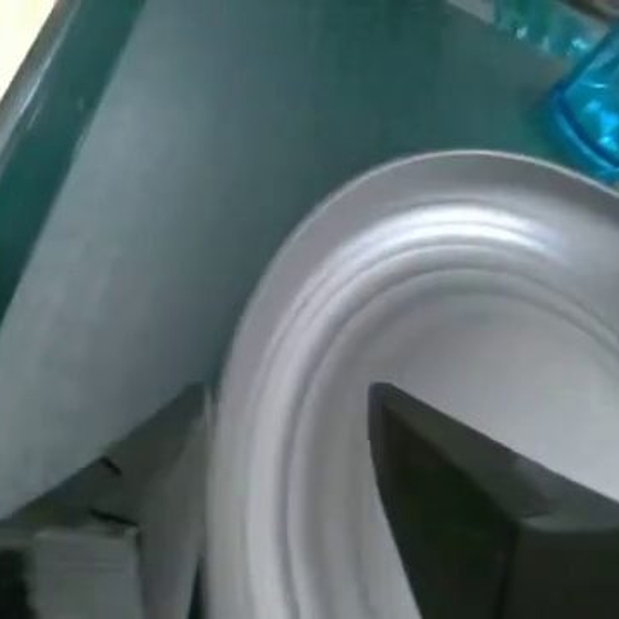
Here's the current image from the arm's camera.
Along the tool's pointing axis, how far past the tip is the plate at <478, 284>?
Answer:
approximately 8.2cm
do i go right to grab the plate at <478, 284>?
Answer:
yes
